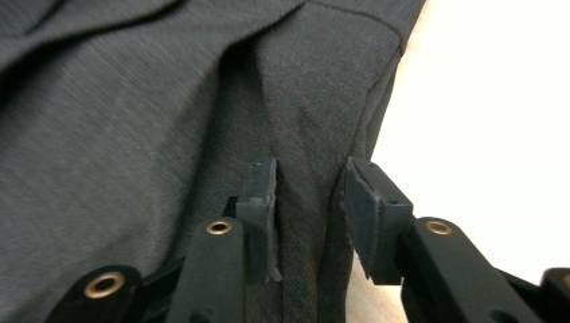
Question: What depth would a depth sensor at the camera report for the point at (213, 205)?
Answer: 10.0 cm

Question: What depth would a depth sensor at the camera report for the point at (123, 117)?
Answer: 10.5 cm

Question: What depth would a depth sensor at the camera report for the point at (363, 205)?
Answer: 7.9 cm

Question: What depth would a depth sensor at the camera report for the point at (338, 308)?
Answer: 9.1 cm

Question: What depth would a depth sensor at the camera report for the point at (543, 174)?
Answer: 12.9 cm

